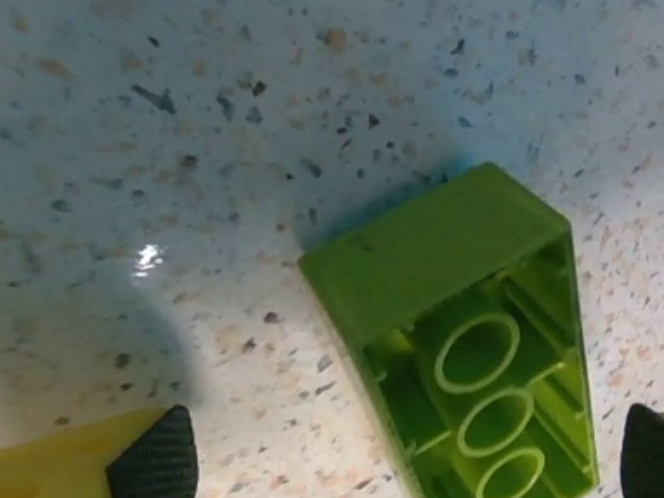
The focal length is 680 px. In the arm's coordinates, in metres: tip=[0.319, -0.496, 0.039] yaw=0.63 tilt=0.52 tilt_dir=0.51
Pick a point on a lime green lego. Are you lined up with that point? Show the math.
Lime green lego: at (462, 356)
Spot straight below the gripper: (403, 436)
Offset right in the image ≈ 0.010 m
Offset up in the image ≈ 0.010 m
Image right, in the arm's axes = (cos(yaw), sin(yaw)) = (cos(0.63), sin(0.63)) = (0.808, 0.589)
Image up, in the arm's axes = (-sin(yaw), cos(yaw)) = (-0.589, 0.808)
Move = offset right × image right + offset up × image up = 0.010 × (0.808, 0.589) + 0.010 × (-0.589, 0.808) = (0.002, 0.014) m
Goal = tip + move = (0.319, -0.496) + (0.002, 0.014) = (0.321, -0.482) m
Distance to move = √(0.002² + 0.014²) = 0.014 m
Lined up (within 0.02 m)? 0.014 < 0.02, so yes
